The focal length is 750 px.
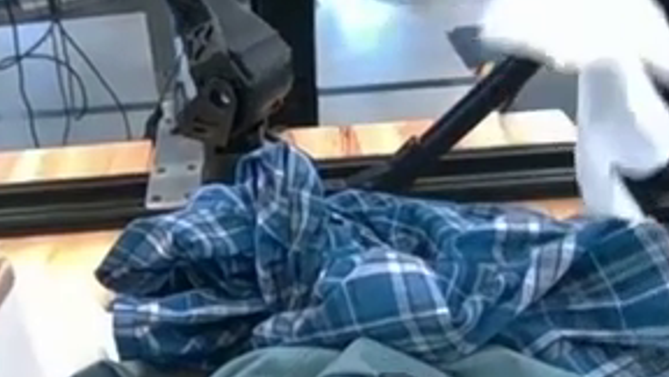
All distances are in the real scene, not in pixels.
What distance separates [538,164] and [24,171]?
0.52 meters

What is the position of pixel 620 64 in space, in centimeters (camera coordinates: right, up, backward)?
(13.3, 5.7, -39.0)

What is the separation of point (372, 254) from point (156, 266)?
171mm

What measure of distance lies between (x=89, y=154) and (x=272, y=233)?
42.1 cm

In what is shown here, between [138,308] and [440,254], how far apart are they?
0.18m

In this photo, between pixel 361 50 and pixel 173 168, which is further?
pixel 361 50

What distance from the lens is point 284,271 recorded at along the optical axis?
470mm

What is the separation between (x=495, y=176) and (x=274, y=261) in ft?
1.08

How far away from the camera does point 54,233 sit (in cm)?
67.7

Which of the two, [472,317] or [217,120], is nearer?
[472,317]

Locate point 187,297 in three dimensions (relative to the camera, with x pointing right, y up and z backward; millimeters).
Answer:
(-91, -67, -455)

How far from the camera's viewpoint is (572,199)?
727 millimetres

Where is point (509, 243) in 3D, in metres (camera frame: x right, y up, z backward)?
(0.097, -0.032, -0.445)

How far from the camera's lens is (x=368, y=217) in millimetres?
519

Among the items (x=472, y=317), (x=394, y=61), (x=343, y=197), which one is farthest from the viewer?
(x=394, y=61)

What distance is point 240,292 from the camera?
477 mm

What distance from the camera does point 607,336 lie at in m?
0.42

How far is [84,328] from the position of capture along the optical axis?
0.56 meters

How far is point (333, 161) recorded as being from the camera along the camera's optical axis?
76.1 centimetres

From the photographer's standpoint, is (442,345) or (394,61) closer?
(442,345)

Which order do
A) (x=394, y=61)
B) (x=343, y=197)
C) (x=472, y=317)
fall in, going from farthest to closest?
(x=394, y=61) → (x=343, y=197) → (x=472, y=317)

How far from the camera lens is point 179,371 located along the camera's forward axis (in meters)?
0.46

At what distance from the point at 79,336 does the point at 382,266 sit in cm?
27.9
